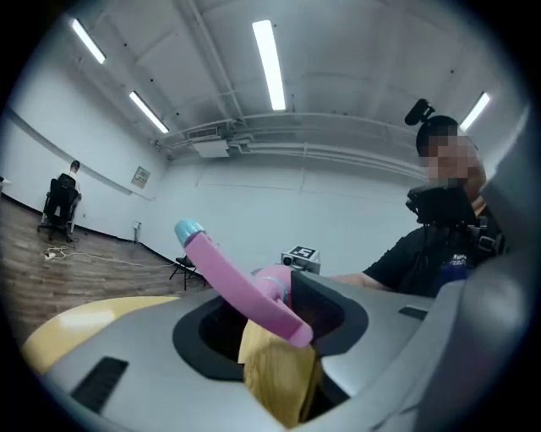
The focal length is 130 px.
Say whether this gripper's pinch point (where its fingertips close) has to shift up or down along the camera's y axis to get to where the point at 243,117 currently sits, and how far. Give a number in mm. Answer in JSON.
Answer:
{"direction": "up", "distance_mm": 2393}

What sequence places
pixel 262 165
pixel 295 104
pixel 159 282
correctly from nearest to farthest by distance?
pixel 159 282 → pixel 295 104 → pixel 262 165

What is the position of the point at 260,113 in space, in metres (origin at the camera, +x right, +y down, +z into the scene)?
(-0.274, -3.014, 3.158)

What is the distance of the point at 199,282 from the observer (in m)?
2.783

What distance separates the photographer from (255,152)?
346.4 centimetres

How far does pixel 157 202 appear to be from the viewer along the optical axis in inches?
171.99

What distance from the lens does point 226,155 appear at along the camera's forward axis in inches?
154.31

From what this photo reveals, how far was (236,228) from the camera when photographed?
3401 millimetres

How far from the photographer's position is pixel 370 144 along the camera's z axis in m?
3.100

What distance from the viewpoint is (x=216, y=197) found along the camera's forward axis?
12.557ft

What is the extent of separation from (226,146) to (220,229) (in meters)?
2.497

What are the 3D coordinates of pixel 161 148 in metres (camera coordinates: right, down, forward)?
(-4.698, -2.952, 4.176)

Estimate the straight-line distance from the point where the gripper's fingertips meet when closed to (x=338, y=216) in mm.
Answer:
3383

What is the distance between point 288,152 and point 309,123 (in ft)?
4.072

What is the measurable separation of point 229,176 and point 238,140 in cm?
118.9

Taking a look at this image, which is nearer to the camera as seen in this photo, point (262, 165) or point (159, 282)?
point (159, 282)

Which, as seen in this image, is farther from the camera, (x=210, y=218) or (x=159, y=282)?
(x=210, y=218)

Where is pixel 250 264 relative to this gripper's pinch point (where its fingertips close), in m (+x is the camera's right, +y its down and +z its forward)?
(-0.492, 1.164, 2.929)

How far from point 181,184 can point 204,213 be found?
194.3 centimetres

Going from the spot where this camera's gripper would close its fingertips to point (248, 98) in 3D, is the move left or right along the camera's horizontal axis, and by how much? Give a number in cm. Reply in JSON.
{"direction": "left", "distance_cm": 60.9}

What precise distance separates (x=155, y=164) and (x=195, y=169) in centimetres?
217.7

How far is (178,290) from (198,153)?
198.66 inches

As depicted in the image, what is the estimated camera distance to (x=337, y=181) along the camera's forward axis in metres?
3.278

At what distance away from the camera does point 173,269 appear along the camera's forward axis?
2940mm

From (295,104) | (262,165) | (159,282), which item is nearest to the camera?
(159,282)

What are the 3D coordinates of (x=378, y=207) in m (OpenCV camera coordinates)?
(2.924, -0.234, 2.853)

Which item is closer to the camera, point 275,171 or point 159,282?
point 159,282
